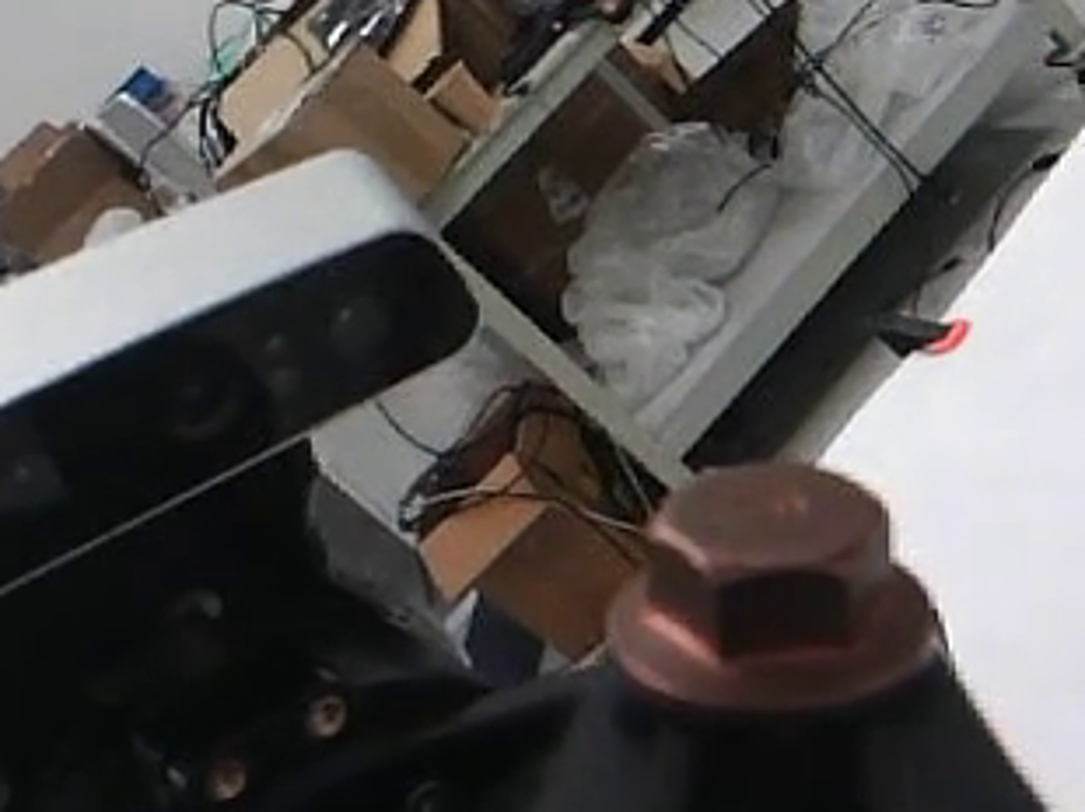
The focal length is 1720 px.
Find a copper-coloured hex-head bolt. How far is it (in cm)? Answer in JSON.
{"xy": [775, 607], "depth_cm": 10.1}
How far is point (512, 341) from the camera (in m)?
2.687
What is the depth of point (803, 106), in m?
3.174
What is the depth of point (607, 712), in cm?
10.7
